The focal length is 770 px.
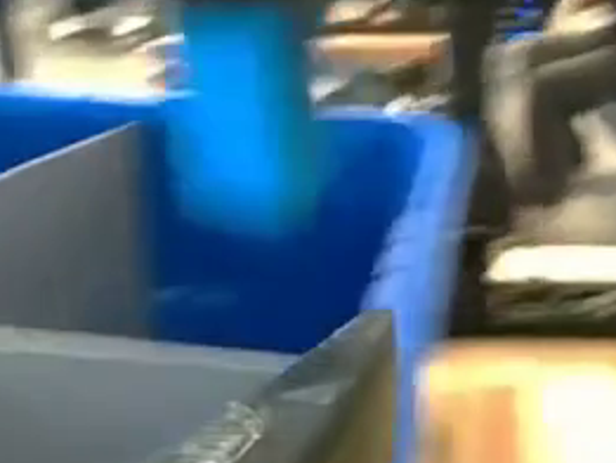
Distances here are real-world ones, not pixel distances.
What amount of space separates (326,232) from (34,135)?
202mm

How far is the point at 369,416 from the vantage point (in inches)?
3.37

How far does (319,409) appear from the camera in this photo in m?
0.075

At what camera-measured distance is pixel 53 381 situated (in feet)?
0.953

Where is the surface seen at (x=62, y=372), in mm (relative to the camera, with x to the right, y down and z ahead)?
(-82, 48, 288)

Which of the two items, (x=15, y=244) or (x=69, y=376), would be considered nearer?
(x=69, y=376)

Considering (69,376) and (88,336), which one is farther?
(88,336)

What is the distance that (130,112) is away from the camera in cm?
52.3

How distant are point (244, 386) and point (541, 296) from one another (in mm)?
420

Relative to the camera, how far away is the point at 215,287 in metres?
0.556

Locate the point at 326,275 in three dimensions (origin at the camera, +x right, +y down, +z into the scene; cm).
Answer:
(1.5, 2.9, 52.1)

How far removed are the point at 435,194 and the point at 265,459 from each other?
308 mm

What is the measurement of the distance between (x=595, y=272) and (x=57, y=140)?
43.2 centimetres

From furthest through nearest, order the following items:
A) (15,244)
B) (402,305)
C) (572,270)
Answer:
(572,270)
(15,244)
(402,305)

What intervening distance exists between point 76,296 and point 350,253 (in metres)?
0.164

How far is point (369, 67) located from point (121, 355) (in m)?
1.861

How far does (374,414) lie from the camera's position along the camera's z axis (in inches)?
3.48

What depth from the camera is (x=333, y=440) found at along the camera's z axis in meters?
0.072

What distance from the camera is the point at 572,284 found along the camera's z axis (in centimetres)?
62.9

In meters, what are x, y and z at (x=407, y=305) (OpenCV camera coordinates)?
(0.036, 0.026, 0.271)

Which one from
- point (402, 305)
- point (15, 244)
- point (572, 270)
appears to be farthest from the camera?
point (572, 270)

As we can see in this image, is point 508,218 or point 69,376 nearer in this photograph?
point 69,376

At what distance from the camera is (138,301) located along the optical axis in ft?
1.808
